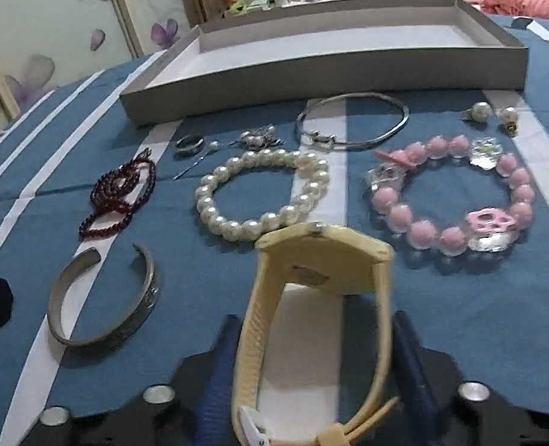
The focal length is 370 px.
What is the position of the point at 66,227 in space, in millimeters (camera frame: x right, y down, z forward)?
(-144, 2, 225)

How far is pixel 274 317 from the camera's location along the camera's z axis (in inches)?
5.58

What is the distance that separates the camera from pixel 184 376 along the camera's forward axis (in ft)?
0.277

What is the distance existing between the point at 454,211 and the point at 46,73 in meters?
1.312

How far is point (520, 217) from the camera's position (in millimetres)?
135

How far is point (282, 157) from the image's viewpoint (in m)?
0.207

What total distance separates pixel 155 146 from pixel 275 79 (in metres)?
0.104

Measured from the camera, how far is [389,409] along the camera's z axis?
0.090 meters

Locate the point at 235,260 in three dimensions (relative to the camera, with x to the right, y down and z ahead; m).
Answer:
(-0.018, 0.017, 0.167)

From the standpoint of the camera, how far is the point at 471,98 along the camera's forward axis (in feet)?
0.731

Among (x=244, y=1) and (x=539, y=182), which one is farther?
(x=244, y=1)

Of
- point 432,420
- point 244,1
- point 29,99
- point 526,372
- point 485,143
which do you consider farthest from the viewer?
point 244,1

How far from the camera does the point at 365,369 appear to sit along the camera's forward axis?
0.117 meters

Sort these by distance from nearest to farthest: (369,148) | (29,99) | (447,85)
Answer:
(369,148)
(447,85)
(29,99)

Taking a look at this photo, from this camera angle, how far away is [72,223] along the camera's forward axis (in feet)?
0.743

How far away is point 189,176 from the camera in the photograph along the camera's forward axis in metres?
0.227

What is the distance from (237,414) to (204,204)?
0.116 meters

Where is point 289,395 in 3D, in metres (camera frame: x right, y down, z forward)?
(0.004, 0.059, 0.118)

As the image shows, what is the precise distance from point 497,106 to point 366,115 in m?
0.093

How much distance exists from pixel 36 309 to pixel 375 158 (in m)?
0.213

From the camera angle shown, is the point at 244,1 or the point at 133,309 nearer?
the point at 133,309

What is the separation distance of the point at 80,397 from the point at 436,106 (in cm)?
26.5

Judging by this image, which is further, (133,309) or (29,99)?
(29,99)
